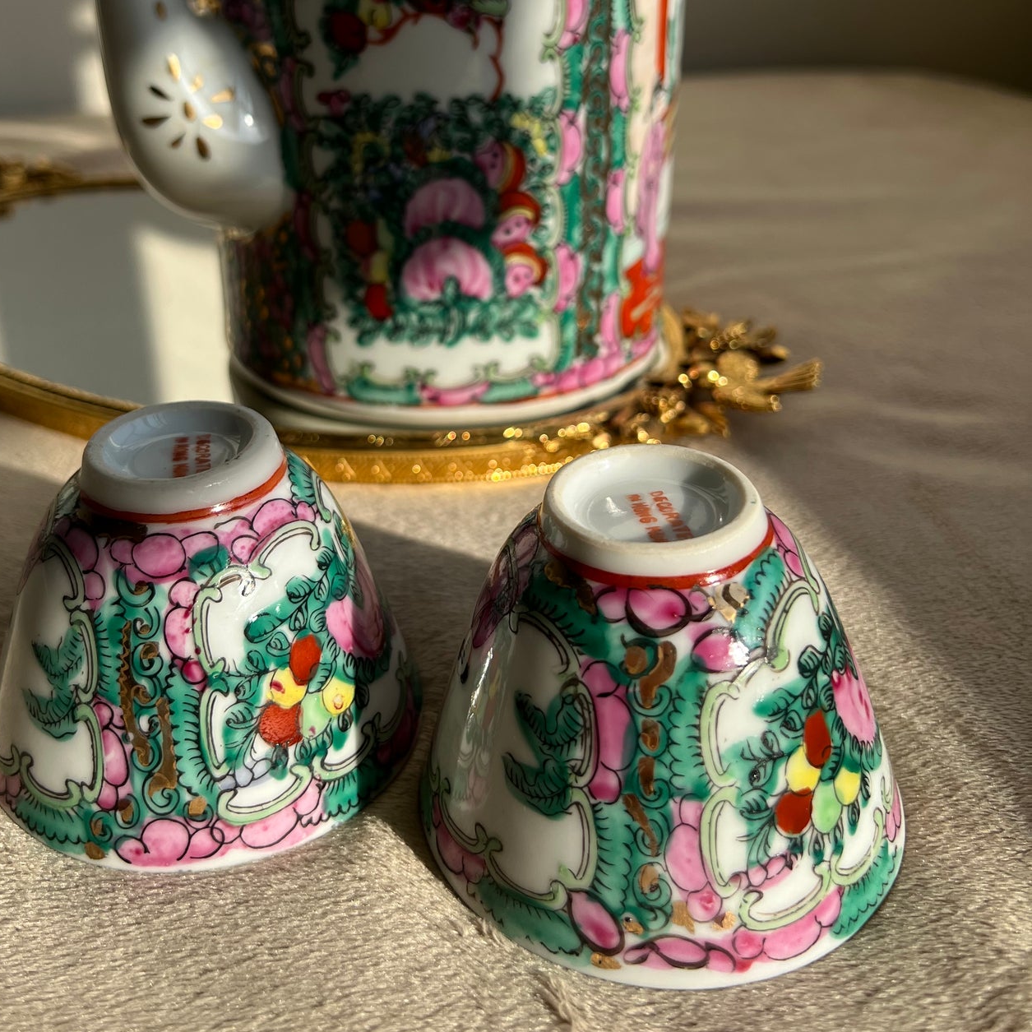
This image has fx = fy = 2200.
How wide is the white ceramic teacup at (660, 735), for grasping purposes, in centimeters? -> 7.9 cm.
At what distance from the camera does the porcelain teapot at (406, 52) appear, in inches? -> 16.4 in.
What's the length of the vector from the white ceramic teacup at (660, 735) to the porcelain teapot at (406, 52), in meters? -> 0.154 m.
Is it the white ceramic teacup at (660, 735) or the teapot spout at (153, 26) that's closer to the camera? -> The white ceramic teacup.
